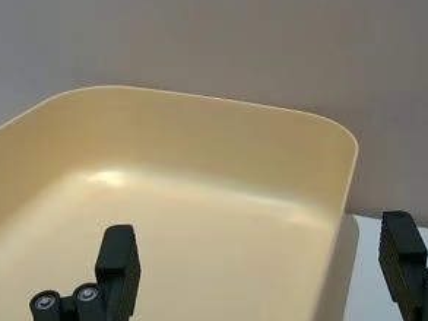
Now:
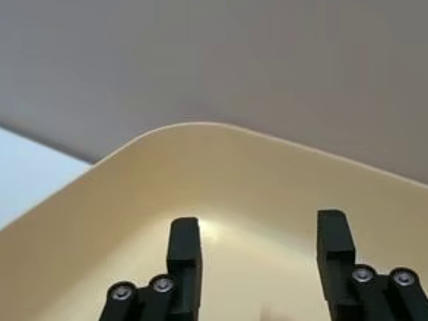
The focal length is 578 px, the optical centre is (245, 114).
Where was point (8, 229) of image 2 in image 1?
out of view
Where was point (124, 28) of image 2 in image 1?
[30, 16]
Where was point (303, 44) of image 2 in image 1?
[180, 11]
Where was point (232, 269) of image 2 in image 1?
[137, 203]
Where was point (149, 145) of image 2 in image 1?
[60, 106]
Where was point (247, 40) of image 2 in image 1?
[136, 13]
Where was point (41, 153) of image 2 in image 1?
out of view
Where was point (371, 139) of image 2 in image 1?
[238, 81]
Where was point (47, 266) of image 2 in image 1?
out of view
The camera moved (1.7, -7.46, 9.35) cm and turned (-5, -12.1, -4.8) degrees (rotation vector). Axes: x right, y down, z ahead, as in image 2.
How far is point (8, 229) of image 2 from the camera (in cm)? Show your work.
Same point in image 1: out of view, so can't triangulate
Depth ≈ 30.1 cm
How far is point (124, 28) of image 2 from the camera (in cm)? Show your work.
Same point in image 1: (30, 16)
Lens distortion: small
Corrected for the turn = (30, 16) rotated by (5, 12.1, 4.8) degrees = (168, -43)
Shift in y = -43 − 28 = -71 px
Pixels from centre = -43 − 114 = -157 px
Depth = (focal length × move down − pixels from centre × move ahead) ÷ shift = (578 × (-7.46) − (-157) × 9.35) ÷ (-71) = (-4311.88 − (-1467.95)) ÷ (-71) = -2843.93 ÷ (-71) = 40.1 cm
